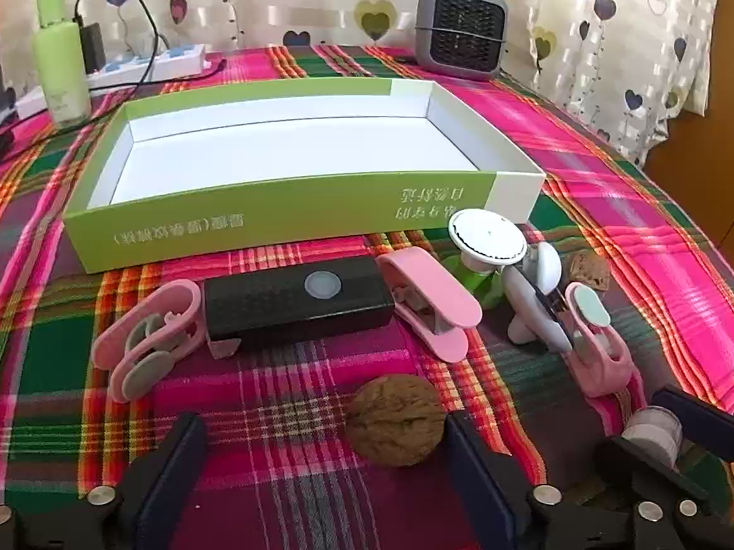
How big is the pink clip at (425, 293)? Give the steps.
True size ≈ 4.6 cm
Endpoints: (389, 252), (467, 341)
Size in the image = √((467 − 389)² + (341 − 252)²) = 118 px
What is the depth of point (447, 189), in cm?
17.1
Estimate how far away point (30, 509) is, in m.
0.09
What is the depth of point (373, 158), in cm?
23.3
